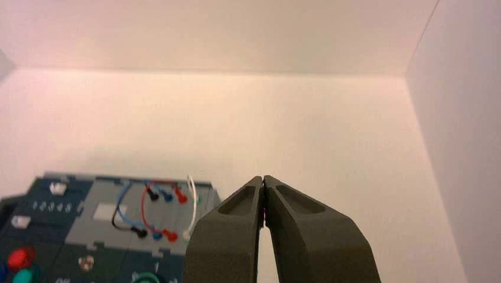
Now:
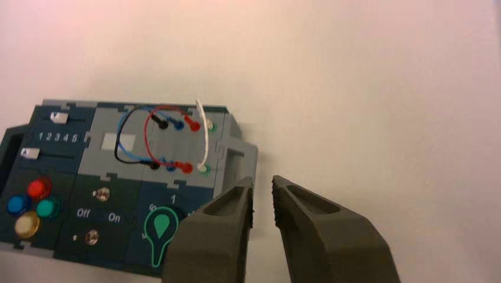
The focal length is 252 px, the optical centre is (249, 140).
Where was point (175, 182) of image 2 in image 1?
[159, 250]
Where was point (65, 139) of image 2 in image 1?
[58, 208]
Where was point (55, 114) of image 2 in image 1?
[54, 184]
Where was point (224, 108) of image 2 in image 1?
[209, 183]
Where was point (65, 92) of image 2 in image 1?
[62, 166]
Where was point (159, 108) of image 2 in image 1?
[154, 182]
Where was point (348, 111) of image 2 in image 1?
[314, 190]
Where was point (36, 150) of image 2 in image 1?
[28, 218]
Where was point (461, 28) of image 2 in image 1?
[394, 127]
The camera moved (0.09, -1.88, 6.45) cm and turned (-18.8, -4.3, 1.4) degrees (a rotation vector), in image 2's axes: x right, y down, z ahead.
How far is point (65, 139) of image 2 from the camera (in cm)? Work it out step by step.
In image 1: (58, 208)
Lens distortion: small
With the camera's turn undone = (58, 208) rotated by (18.8, 4.3, -1.4) degrees = (93, 126)
Parallax in x = 93 − 65 = 28 px
Pixels from centre = 93 − 249 = -156 px
Depth = (focal length × move right − pixels from centre × move ahead) ÷ parallax = (252 × 0.09 − (-156) × 6.45) ÷ 28 = (22.68 − (-1006.2)) ÷ 28 = 1028.88 ÷ 28 = 36.7 cm
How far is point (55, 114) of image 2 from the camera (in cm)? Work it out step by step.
In image 1: (54, 184)
Lens distortion: small
With the camera's turn undone = (54, 184) rotated by (18.8, 4.3, -1.4) degrees = (84, 105)
Parallax in x = 84 − 55 = 29 px
Pixels from centre = 84 − 249 = -165 px
Depth = (focal length × move right − pixels from centre × move ahead) ÷ parallax = (252 × 0.09 − (-165) × 6.45) ÷ 29 = (22.68 − (-1064.25)) ÷ 29 = 1086.93 ÷ 29 = 37.5 cm
